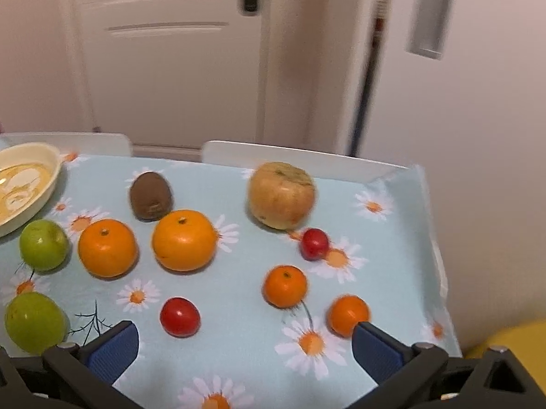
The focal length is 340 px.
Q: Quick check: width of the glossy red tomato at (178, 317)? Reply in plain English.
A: 3.3 centimeters wide.
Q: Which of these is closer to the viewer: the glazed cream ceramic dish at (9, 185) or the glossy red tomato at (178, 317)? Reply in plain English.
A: The glossy red tomato, it seems.
